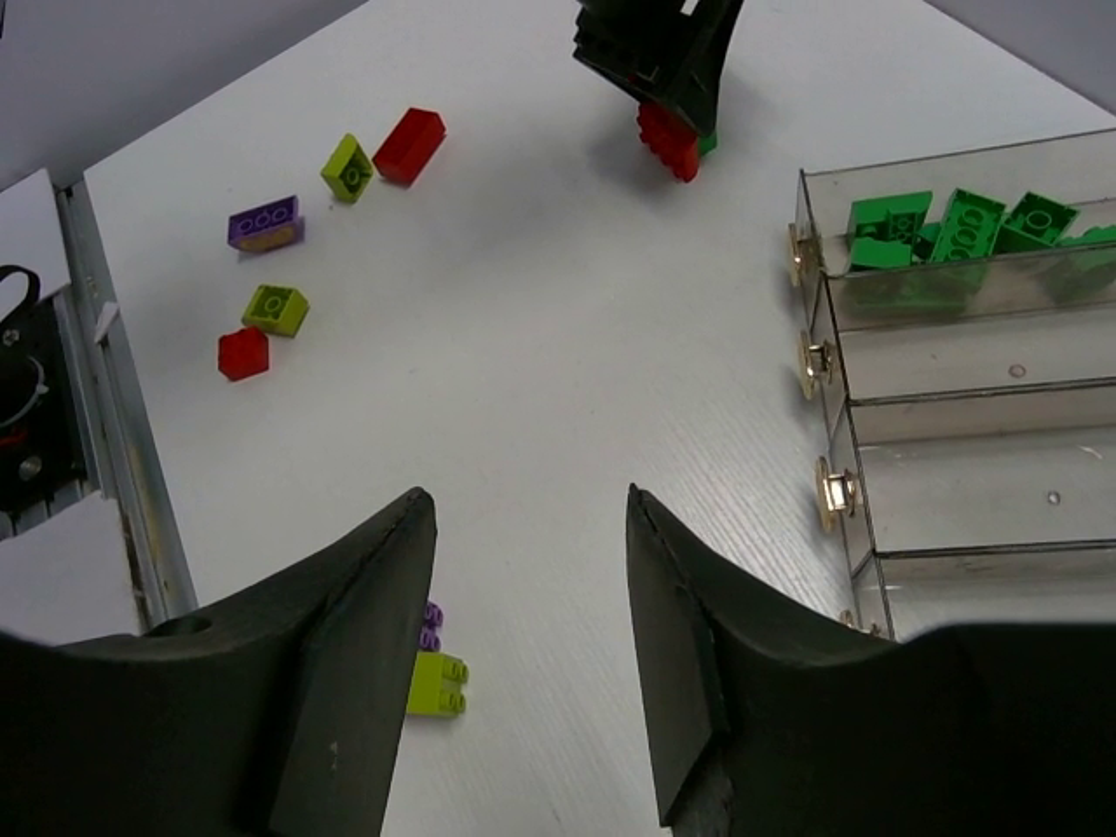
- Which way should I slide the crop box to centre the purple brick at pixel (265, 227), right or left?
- Left
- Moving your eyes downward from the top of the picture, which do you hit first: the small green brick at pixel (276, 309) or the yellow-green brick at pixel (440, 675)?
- The small green brick
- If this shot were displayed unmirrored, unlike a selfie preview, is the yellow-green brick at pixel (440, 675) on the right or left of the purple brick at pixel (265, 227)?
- Right
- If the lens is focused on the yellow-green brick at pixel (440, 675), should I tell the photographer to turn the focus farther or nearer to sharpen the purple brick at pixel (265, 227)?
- Farther
